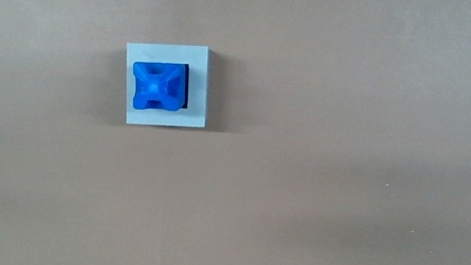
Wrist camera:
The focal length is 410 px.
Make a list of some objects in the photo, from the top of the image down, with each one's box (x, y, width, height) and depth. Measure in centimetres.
blue plastic block: [127, 43, 82, 85], 45.2 cm
blue plastic block: [133, 62, 55, 49], 44.0 cm

